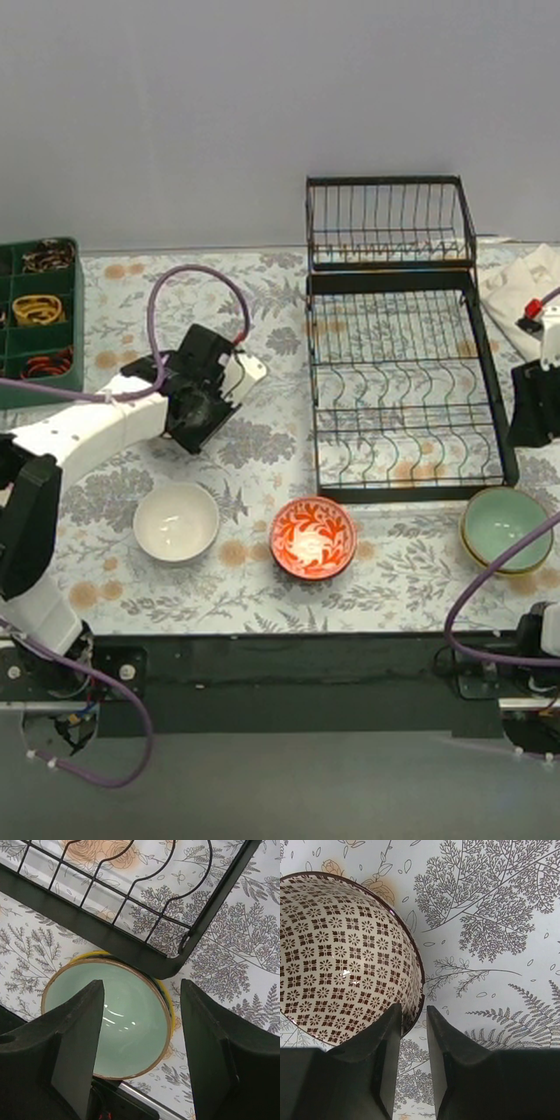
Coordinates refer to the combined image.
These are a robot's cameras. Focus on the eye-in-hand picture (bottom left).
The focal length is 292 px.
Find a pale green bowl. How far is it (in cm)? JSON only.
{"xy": [121, 1019], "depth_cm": 29.0}
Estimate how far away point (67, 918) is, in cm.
25.2
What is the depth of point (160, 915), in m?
0.289
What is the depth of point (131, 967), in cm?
23.8
